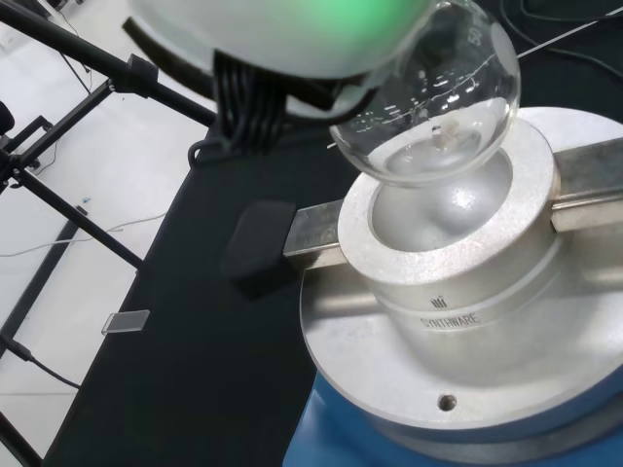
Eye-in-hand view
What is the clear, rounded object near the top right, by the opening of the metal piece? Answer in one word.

Flask

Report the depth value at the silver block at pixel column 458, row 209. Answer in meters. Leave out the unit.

0.203

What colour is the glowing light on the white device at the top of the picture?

Bright green

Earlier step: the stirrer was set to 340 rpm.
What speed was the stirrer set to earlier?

The stirrer was set to 340 rpm.

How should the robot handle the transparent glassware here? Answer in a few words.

Gently, without knocking the metal

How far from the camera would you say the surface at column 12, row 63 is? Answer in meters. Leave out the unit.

3.720

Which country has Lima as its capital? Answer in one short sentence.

Lima is the capital of Peru.

